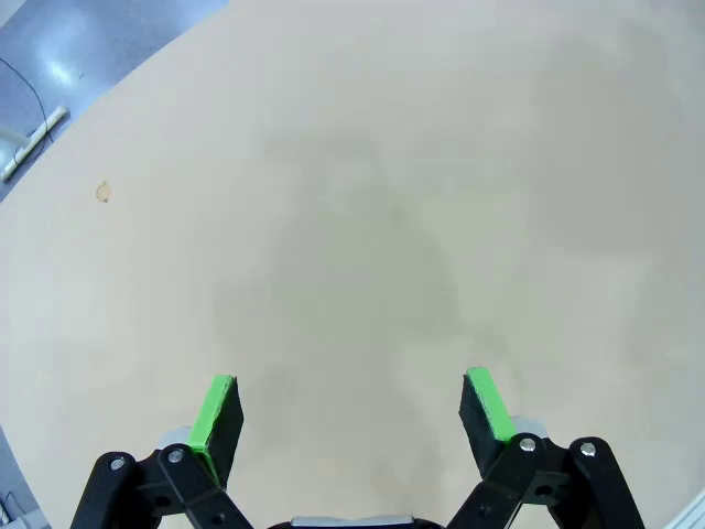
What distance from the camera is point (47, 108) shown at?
143.8 cm

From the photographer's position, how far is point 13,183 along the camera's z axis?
4.600ft

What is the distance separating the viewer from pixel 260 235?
10.61 inches

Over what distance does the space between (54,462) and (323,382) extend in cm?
28.1

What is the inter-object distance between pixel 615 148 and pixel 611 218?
0.058 meters

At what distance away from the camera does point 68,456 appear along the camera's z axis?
0.269 meters

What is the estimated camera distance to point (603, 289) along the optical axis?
238 millimetres

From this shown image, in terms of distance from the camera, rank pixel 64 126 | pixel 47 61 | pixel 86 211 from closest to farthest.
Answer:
pixel 86 211 < pixel 64 126 < pixel 47 61

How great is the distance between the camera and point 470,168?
10.18 inches

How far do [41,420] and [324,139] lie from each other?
0.357 meters

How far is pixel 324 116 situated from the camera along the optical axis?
275mm

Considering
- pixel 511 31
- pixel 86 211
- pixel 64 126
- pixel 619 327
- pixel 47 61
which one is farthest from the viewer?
pixel 47 61

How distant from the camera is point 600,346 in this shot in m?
0.234

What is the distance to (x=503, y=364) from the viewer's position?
0.241 m

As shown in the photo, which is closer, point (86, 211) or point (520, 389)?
point (520, 389)

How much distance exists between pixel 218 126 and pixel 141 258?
0.118m

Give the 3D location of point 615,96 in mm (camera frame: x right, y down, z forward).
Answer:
(217, -144, 252)

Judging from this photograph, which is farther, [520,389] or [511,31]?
[511,31]

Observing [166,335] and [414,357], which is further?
[166,335]

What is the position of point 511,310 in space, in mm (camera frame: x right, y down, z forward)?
(105, 24, 245)

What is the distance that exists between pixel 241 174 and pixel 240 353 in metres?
0.126

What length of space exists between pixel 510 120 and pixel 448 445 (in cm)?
23.0

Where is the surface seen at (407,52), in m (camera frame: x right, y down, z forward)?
(0.045, -0.170, 0.275)
